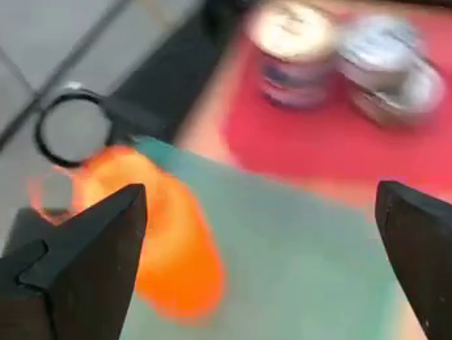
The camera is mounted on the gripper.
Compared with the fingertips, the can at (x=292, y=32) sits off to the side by 2.3 in right.
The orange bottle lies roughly 7.4 in from the fingertips.
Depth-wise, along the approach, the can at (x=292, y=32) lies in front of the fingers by 13.2 in.
